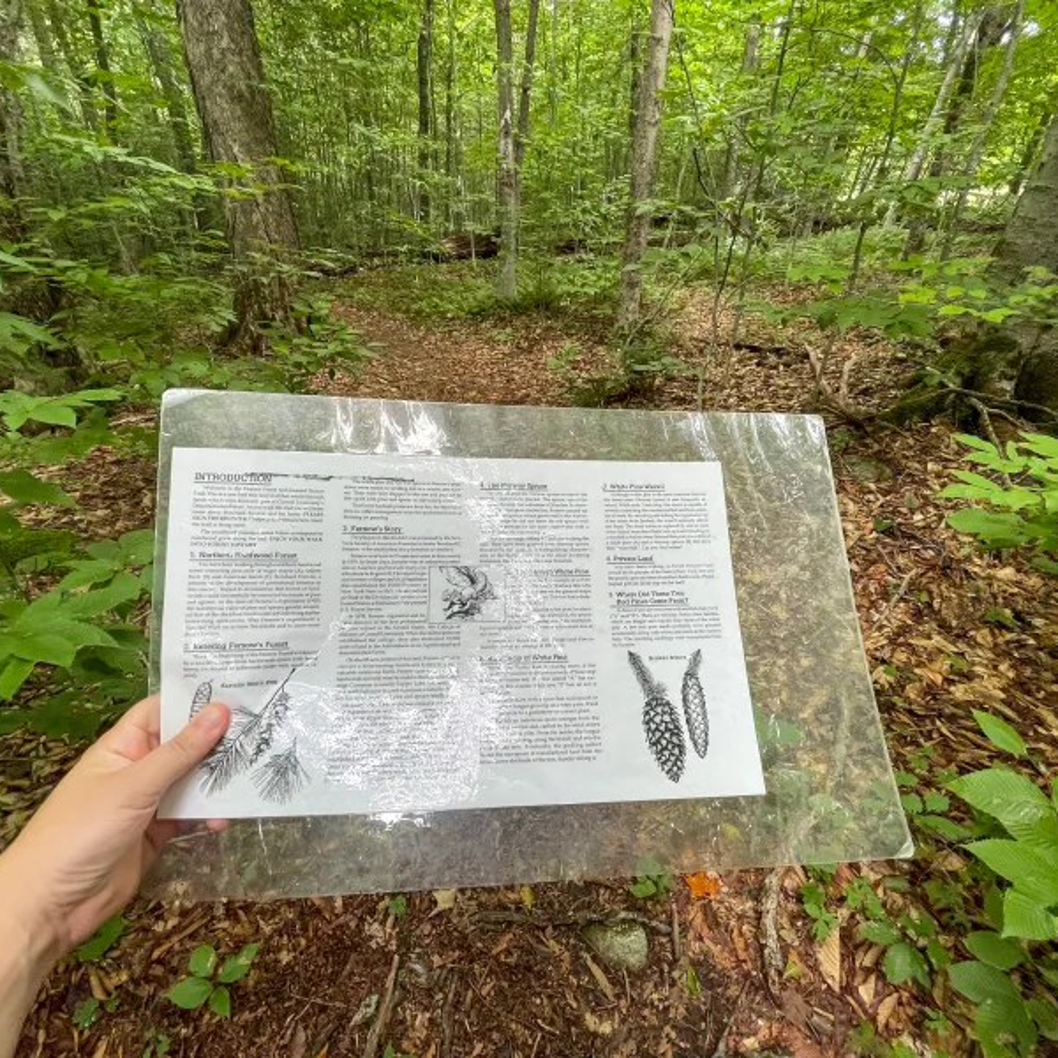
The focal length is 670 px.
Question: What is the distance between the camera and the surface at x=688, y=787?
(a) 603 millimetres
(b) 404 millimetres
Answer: (b)

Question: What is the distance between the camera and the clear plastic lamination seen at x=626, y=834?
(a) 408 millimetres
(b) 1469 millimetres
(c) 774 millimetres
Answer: (a)

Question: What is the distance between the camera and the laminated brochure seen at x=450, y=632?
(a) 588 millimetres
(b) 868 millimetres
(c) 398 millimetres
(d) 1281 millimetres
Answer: (c)

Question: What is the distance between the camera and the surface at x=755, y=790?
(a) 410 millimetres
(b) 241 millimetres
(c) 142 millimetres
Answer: (a)

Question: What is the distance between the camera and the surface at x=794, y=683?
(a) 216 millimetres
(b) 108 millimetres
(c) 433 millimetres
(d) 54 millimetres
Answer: (c)

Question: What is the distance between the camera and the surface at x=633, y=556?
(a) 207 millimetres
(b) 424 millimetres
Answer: (b)

